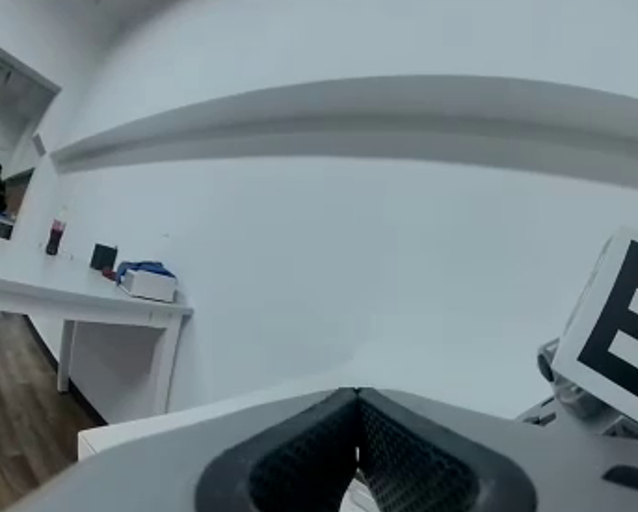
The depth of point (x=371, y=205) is 0.753 m.
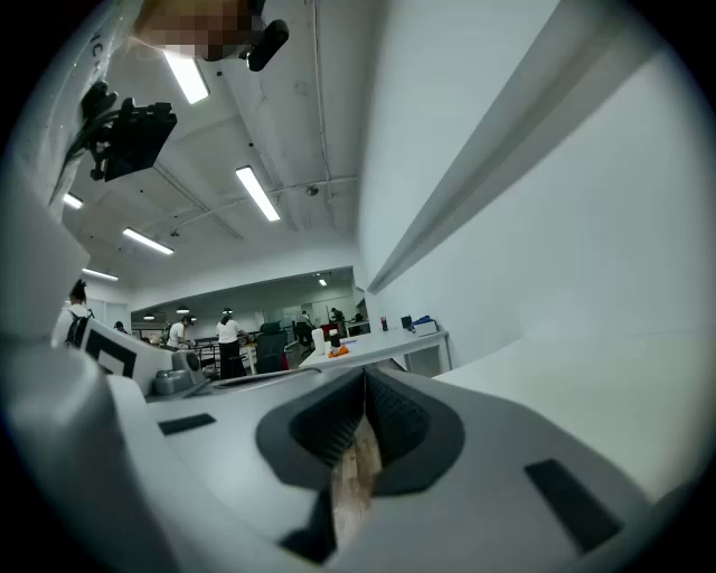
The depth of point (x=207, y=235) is 3.423 m.
